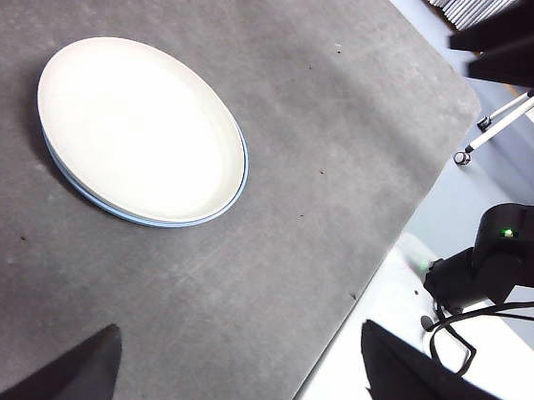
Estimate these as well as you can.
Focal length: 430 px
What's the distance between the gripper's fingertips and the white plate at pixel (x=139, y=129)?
0.360 m.
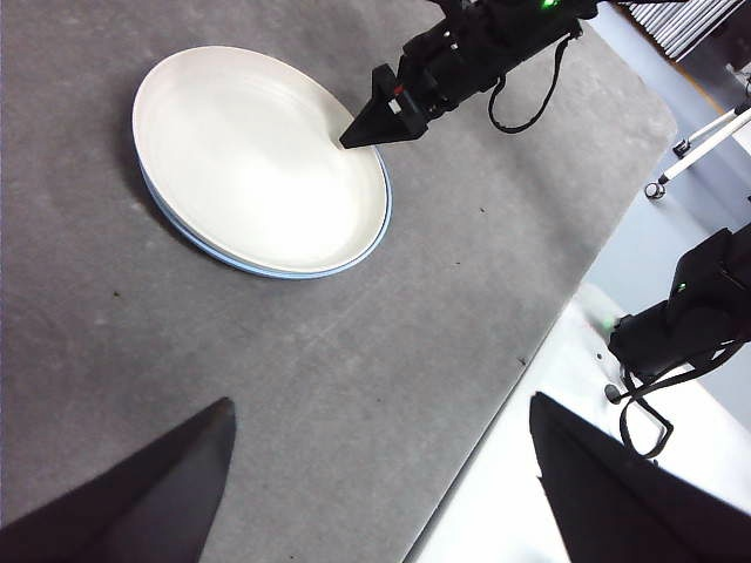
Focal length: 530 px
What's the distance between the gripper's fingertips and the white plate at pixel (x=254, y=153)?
0.362 m.
